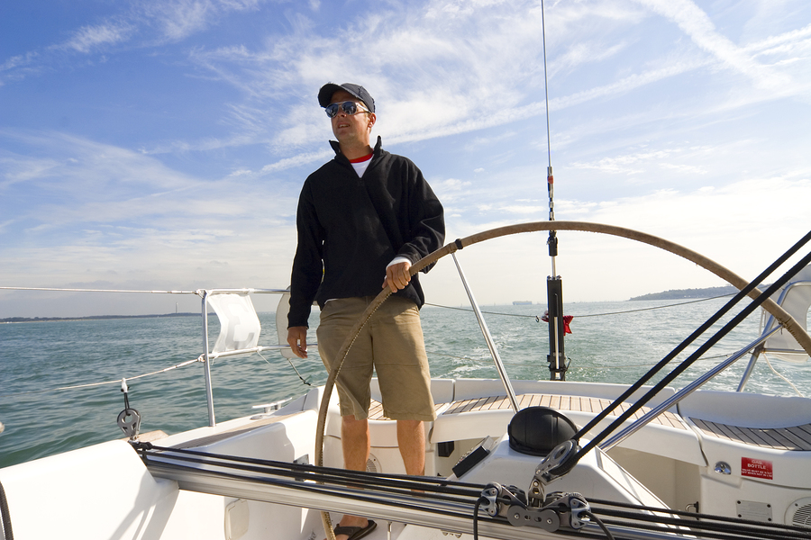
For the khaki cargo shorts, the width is 39 cm.
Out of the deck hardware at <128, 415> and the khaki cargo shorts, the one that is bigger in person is the khaki cargo shorts.
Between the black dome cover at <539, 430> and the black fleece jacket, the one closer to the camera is the black dome cover.
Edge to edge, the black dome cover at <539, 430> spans 17 cm.
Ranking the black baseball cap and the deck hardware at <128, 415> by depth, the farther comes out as the black baseball cap.
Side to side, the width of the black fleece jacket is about 67 cm.
